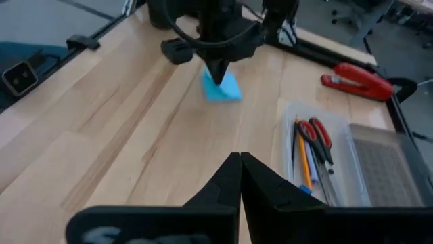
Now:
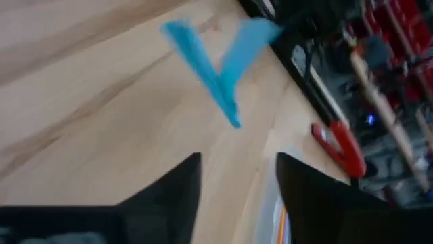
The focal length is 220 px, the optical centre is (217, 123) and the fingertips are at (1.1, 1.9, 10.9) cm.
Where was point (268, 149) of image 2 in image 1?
[280, 112]
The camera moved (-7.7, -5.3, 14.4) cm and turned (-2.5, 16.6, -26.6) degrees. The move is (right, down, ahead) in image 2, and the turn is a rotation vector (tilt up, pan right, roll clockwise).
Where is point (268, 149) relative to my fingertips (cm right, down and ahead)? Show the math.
Same point in image 1: (280, 112)
Lens distortion: small
Corrected for the turn = (280, 112) rotated by (2.5, -16.6, 26.6) degrees = (217, 117)
Disparity in x = 217 - 268 = -51 px
Pixels from centre = 217 - 217 = 0 px
Depth = (focal length * move right - pixels from centre * move ahead) / disparity = (220 * (-7.7) - 0 * 14.4) / (-51) = (-1694 - 0) / (-51) = -1694 / (-51) = 33.2 cm
Right of the camera = (x - centre x) * depth / focal length = (268 - 217) * 33.2 / 220 = 7.7 cm
Down from the camera = (y - centre y) * depth / focal length = (149 - 123) * 33.2 / 220 = 3.9 cm
Offset = (right, down, depth) - fingertips = (7.7, 3.9, 33.2) - (1.1, 1.9, 10.9) = (6.6, 2.0, 22.3) cm
If I closed now, would that point be between the fingertips? no
